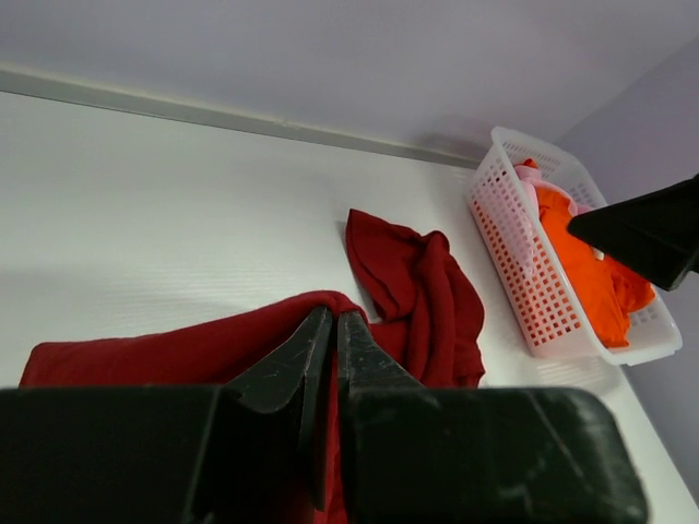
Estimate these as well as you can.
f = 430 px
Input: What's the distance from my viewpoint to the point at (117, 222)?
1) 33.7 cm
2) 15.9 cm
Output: 1)
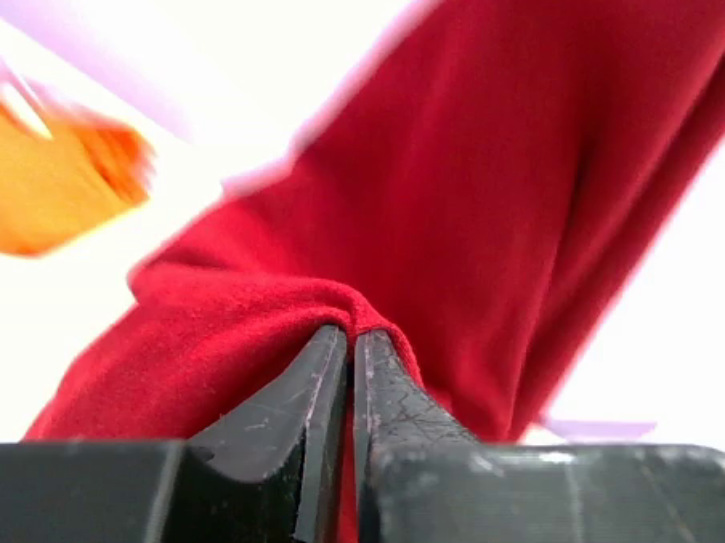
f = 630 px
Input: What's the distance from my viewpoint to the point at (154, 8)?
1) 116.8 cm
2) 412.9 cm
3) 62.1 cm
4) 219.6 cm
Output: 3)
